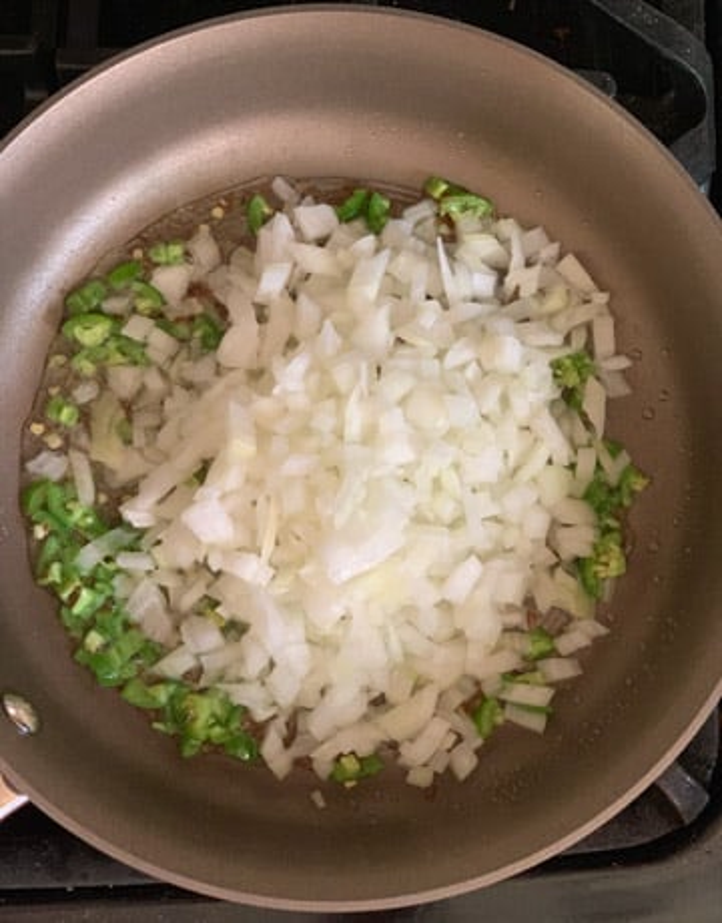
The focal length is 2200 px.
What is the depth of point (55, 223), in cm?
73.7
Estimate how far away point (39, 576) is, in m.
0.72
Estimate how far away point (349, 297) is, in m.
0.72
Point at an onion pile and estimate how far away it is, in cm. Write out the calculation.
Pixel: (362, 480)
Opposite edges: (325, 775), (374, 233)
Apparent span = sqrt((374 - 325)^2 + (775 - 233)^2) = 544 px
True span ≈ 17.5 cm
Distance from the camera = focal length * true span / apparent span = 2200 * 17.5 / 544 = 70.8 cm
